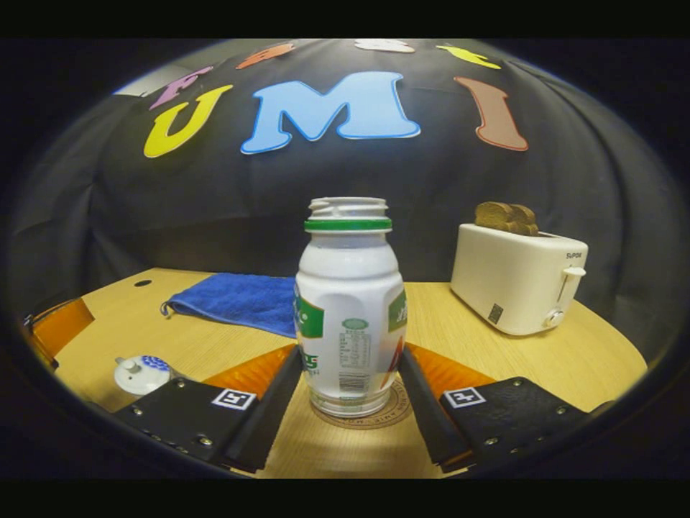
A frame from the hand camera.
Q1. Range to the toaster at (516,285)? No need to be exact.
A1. Estimated at 19 cm.

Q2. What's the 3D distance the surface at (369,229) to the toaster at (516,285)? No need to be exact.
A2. Estimated: 22 cm.

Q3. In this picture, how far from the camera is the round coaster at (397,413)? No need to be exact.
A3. Close to 13 cm.

